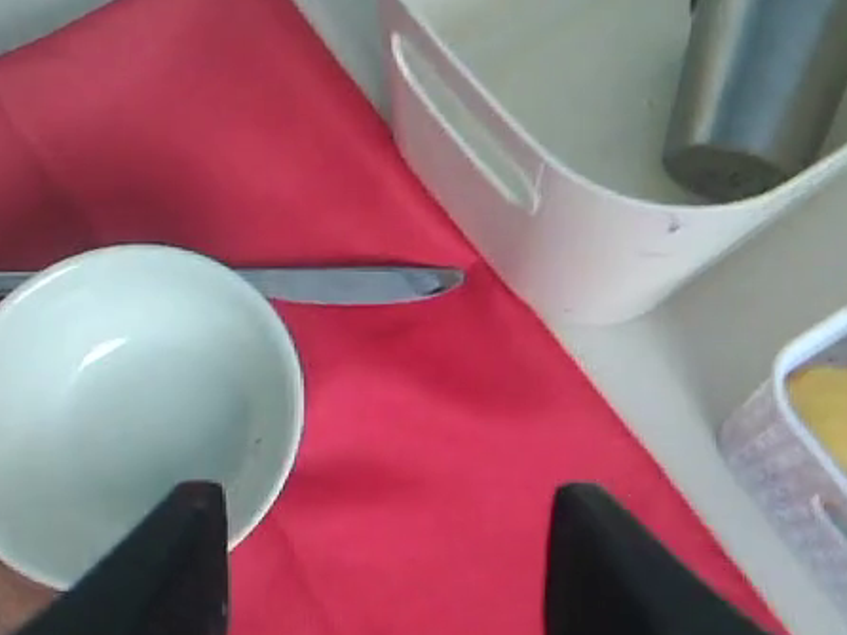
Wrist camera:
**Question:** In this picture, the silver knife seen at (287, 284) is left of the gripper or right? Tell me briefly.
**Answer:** My answer: left.

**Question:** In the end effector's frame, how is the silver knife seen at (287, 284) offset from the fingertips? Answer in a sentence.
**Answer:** Shift 0.040 m left, 0.065 m down and 0.278 m forward.

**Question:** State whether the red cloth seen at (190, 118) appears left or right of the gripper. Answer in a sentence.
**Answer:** The answer is left.

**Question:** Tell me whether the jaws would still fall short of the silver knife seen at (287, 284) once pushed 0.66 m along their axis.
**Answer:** no

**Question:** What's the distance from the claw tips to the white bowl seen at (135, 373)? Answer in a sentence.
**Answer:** I'd put it at 0.284 m.

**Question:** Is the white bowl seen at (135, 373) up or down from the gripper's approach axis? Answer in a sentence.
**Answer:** For pointing at the white bowl seen at (135, 373), the required vertical shift in the gripper's frame is down.

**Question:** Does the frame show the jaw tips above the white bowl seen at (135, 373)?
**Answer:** No.

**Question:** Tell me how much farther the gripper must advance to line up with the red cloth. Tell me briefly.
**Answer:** Roughly 0.328 m.

